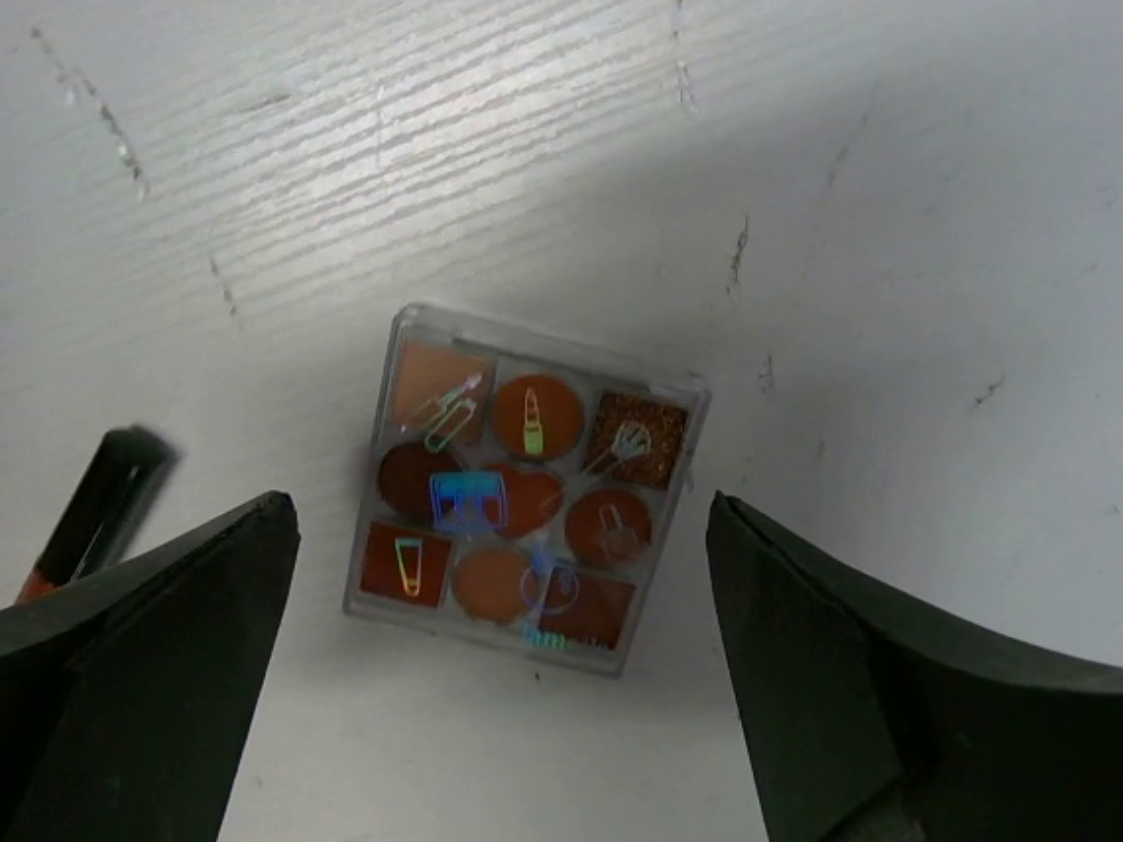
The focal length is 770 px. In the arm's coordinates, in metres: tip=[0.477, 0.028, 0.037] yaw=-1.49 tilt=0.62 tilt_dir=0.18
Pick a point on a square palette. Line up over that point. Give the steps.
Square palette: pixel (530, 455)
Spot straight below the gripper: (510, 485)
Offset right in the image ≈ 0.005 m
Offset up in the image ≈ 0.007 m
Image right, in the arm's axes = (cos(yaw), sin(yaw)) = (cos(-1.49), sin(-1.49)) = (0.081, -0.997)
Image up, in the arm's axes = (-sin(yaw), cos(yaw)) = (0.997, 0.081)
Move = offset right * image right + offset up * image up = 0.005 * (0.081, -0.997) + 0.007 * (0.997, 0.081) = (0.007, -0.004) m
New position = tip + move = (0.477, 0.028) + (0.007, -0.004) = (0.484, 0.024) m
Distance to move = sqrt(0.007^2 + (-0.004)^2) = 0.008 m
Lined up already (within 0.02 m)? 0.008 < 0.02, so yes
